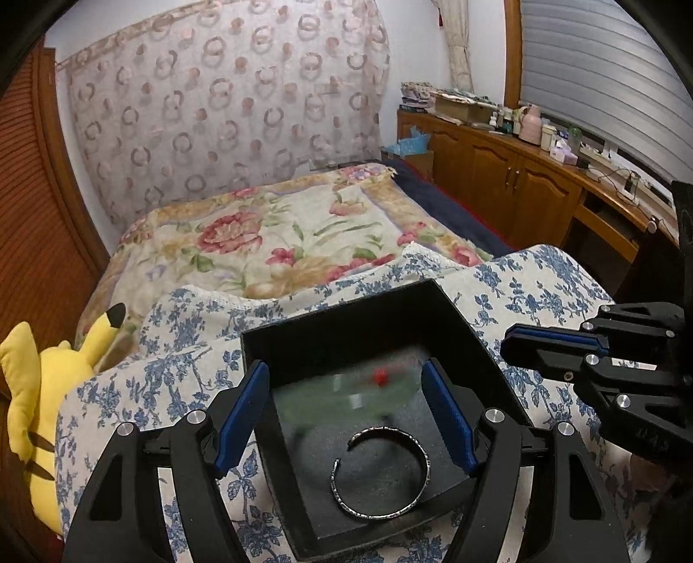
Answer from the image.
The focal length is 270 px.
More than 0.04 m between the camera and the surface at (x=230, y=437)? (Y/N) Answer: Y
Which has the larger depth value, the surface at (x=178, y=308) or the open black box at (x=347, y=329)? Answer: surface at (x=178, y=308)
